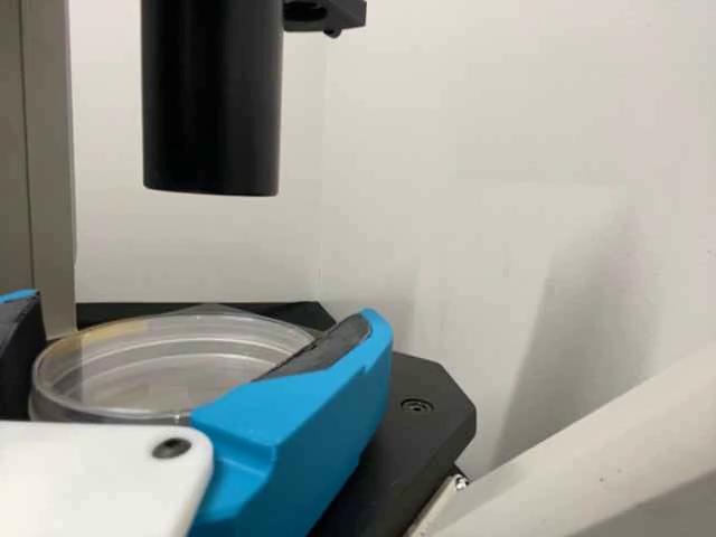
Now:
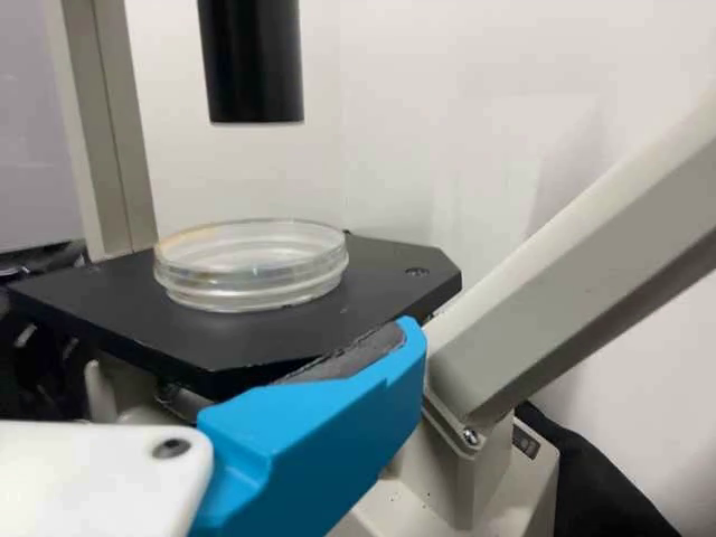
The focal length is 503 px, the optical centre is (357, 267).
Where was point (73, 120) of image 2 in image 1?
out of view
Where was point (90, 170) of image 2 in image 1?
out of view
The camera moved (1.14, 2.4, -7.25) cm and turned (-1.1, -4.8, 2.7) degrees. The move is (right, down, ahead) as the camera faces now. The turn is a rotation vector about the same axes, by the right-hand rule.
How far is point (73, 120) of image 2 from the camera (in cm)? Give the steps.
Match in image 1: out of view, so can't triangulate
Depth by eye ≈ 30.0 cm
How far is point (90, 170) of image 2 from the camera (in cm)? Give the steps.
Match in image 1: out of view, so can't triangulate
Depth by eye ≈ 30.7 cm
